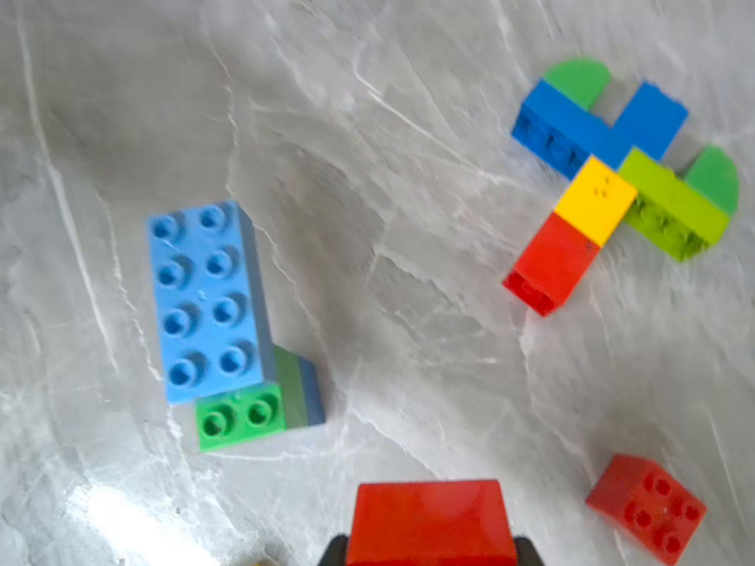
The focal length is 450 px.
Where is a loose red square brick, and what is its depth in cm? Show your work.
Location: (646, 507)
Edge pixels: (626, 533), (671, 476)
Size in pixels = sqrt((671 - 626)**2 + (533 - 476)**2) = 73 px
Actual size ~ 3.2 cm
Distance from the camera = focal length * actual size / size in pixels = 450 * 3.2 / 73 = 19.7 cm
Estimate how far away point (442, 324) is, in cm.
25.4
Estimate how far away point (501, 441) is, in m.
0.24
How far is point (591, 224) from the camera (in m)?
0.24
